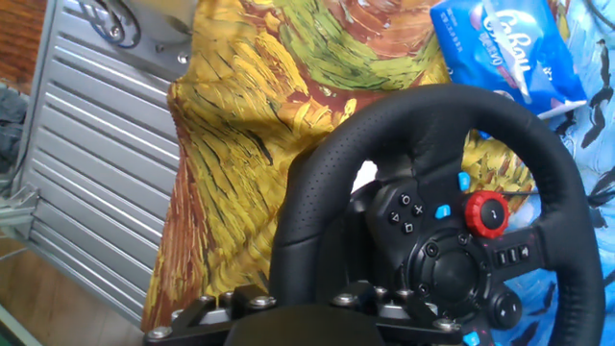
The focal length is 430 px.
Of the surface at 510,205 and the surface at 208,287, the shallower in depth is the surface at 510,205.
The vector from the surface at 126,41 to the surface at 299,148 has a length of 13 inches.
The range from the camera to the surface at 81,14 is 28 inches.
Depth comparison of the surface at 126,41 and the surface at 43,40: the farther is the surface at 43,40.
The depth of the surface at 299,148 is 22 inches.
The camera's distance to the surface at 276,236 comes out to 11 inches.
